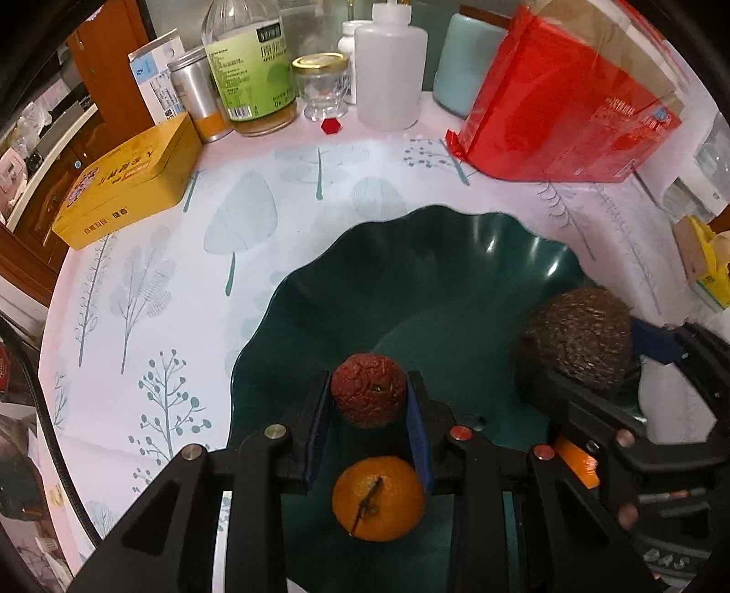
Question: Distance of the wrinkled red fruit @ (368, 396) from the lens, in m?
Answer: 0.10 meters.

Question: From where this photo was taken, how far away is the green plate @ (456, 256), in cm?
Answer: 15 centimeters.

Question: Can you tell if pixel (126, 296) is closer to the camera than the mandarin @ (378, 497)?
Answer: No.

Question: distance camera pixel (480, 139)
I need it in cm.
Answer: 18 centimeters.

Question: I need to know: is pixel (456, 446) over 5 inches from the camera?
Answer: No.

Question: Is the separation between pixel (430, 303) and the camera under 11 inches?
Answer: Yes.

